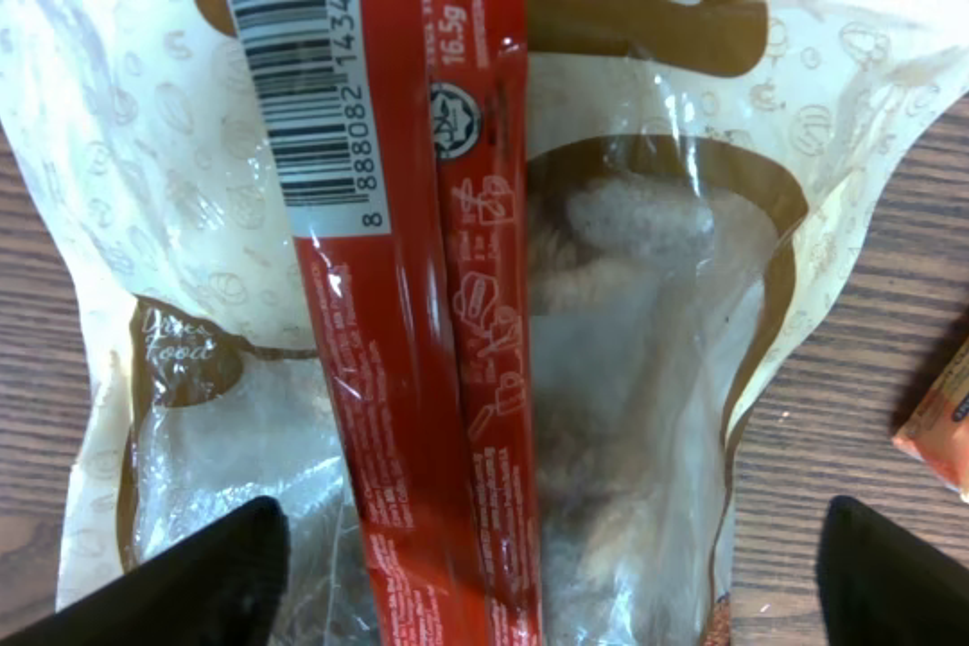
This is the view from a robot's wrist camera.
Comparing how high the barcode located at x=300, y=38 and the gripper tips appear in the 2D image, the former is higher.
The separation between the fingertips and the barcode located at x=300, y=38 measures 8cm.
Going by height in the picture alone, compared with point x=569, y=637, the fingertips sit higher.
